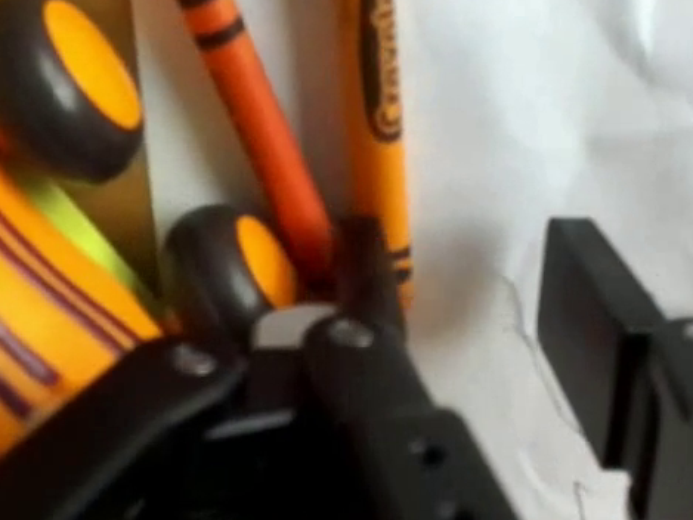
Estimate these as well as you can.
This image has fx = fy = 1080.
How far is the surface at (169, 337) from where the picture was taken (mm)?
126 mm

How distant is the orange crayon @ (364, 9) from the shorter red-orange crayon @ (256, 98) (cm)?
2.0 cm

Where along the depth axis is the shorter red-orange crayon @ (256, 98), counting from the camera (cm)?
15.5 cm

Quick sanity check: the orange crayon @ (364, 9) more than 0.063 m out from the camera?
Yes

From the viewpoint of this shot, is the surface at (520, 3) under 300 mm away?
Yes

